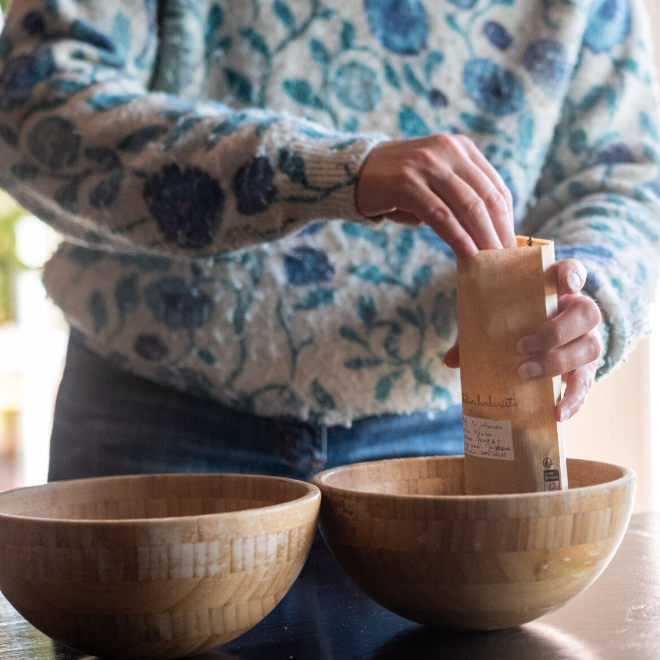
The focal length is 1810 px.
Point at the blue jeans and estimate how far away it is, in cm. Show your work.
Location: (211, 432)
Opposite edges: (55, 421), (461, 449)
Apparent span = √((461 - 55)² + (449 - 421)²) = 407 px
Real span ≈ 40.8 cm
Distance = focal length · real span / apparent span = 1810 · 40.8 / 407 = 181.4 cm
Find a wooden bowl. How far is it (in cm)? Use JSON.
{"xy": [148, 558], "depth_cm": 128.7}
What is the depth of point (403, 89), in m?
1.861
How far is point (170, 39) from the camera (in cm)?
178.3
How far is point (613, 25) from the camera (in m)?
1.970
